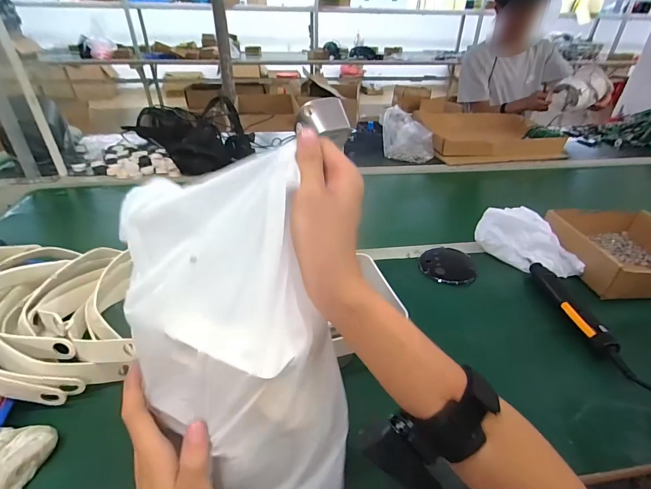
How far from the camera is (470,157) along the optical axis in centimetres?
108.7

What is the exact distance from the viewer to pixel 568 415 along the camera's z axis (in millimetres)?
409

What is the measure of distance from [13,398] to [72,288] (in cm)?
16.3

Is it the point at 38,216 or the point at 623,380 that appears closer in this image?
the point at 623,380

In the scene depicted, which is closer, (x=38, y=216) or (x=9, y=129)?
(x=9, y=129)

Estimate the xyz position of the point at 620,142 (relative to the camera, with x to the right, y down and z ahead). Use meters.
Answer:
(1.081, -0.373, 1.265)

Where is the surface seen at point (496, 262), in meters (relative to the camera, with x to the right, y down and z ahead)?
(0.333, 0.036, 0.672)

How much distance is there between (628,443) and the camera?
1.264 ft

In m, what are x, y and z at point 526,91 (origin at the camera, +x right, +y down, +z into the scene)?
(0.878, -0.668, 1.510)

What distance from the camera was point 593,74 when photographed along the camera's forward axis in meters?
1.200

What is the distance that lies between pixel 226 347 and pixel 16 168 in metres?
1.095

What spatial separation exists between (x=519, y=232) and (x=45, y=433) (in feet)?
2.470

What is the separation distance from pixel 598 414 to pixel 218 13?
8.490ft

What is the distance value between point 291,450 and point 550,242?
605 millimetres

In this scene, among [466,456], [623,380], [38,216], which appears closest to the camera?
[466,456]

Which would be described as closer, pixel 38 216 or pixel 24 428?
pixel 24 428

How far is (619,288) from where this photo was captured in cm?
55.5

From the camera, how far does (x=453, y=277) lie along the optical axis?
62.0 centimetres

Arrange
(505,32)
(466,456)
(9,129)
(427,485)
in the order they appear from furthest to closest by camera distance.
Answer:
(505,32), (9,129), (427,485), (466,456)

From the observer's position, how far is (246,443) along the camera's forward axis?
260mm

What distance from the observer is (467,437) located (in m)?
0.245

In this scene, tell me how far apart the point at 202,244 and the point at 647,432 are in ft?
1.741

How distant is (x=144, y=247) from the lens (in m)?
0.268
